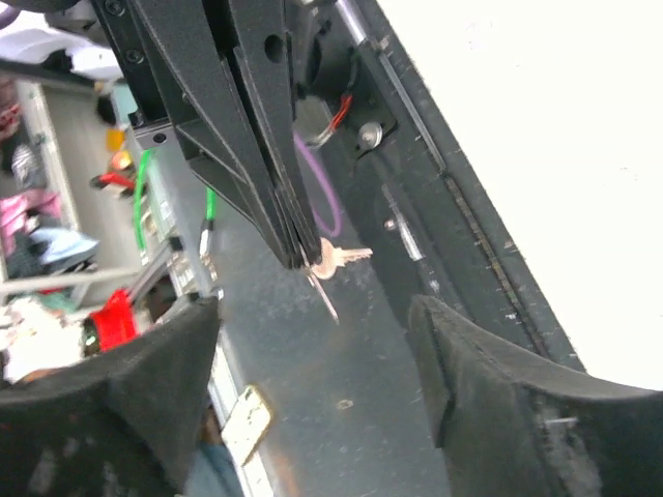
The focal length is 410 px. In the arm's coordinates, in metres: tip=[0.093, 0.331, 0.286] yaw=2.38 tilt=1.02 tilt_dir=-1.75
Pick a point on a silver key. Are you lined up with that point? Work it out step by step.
Silver key: pixel (335, 258)
Going straight down, the gripper lands at: (539, 252)
Gap right in the image ≈ -0.015 m
Gap up in the image ≈ 0.015 m
Image right, in the arm's axes = (cos(yaw), sin(yaw)) = (cos(2.38), sin(2.38)) = (-0.724, 0.690)
Image up, in the arm's axes = (-sin(yaw), cos(yaw)) = (-0.690, -0.724)
Move = gap right × image right + gap up × image up = -0.015 × (-0.724, 0.690) + 0.015 × (-0.690, -0.724) = (0.001, -0.021) m
Target = tip + move = (0.093, 0.331) + (0.001, -0.021) = (0.094, 0.310) m
Distance to move = √(0.001² + (-0.021)²) = 0.021 m
Lined up (within 0.02 m)? 0.021 ≥ 0.02, so no
